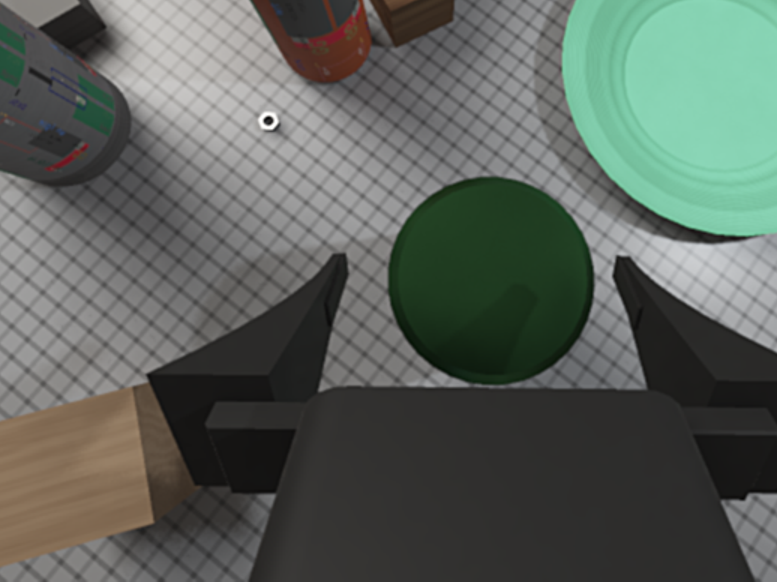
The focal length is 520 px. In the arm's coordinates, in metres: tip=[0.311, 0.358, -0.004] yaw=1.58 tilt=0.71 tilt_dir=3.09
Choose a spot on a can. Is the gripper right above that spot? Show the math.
Can: at (491, 281)
Spot straight below the gripper: (474, 269)
Offset right in the image ~ 0.006 m
Offset up in the image ~ -0.004 m
Image right, in the arm's axes = (cos(yaw), sin(yaw)) = (cos(1.58), sin(1.58)) = (-0.009, 1.000)
Image up, in the arm's axes = (-sin(yaw), cos(yaw)) = (-1.000, -0.009)
Move = offset right * image right + offset up * image up = 0.006 * (-0.009, 1.000) + (-0.004) * (-1.000, -0.009) = (0.004, 0.006) m
Target = tip + move = (0.311, 0.358) + (0.004, 0.006) = (0.315, 0.364) m
Length of the move = sqrt(0.004**2 + 0.006**2) = 0.007 m
Lined up (within 0.02 m)? 0.007 < 0.02, so yes
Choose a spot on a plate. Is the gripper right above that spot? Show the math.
Plate: at (725, 78)
Spot straight below the gripper: (474, 269)
Offset right in the image ~ 0.159 m
Offset up in the image ~ 0.126 m
Image right, in the arm's axes = (cos(yaw), sin(yaw)) = (cos(1.58), sin(1.58)) = (-0.009, 1.000)
Image up, in the arm's axes = (-sin(yaw), cos(yaw)) = (-1.000, -0.009)
Move = offset right * image right + offset up * image up = 0.159 * (-0.009, 1.000) + 0.126 * (-1.000, -0.009) = (-0.127, 0.158) m
Target = tip + move = (0.311, 0.358) + (-0.127, 0.158) = (0.184, 0.516) m
Length of the move = sqrt((-0.127)**2 + 0.158**2) = 0.203 m
Lined up (within 0.02 m)? 0.203 >= 0.02, so no
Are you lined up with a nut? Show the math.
Nut: at (266, 117)
Spot straight below the gripper: (474, 269)
Offset right in the image ~ -0.112 m
Offset up in the image ~ 0.093 m
Image right, in the arm's axes = (cos(yaw), sin(yaw)) = (cos(1.58), sin(1.58)) = (-0.009, 1.000)
Image up, in the arm's axes = (-sin(yaw), cos(yaw)) = (-1.000, -0.009)
Move = offset right * image right + offset up * image up = -0.112 * (-0.009, 1.000) + 0.093 * (-1.000, -0.009) = (-0.092, -0.113) m
Target = tip + move = (0.311, 0.358) + (-0.092, -0.113) = (0.219, 0.245) m
Length of the move = sqrt((-0.092)**2 + (-0.113)**2) = 0.146 m
Lined up (within 0.02 m)? 0.146 >= 0.02, so no
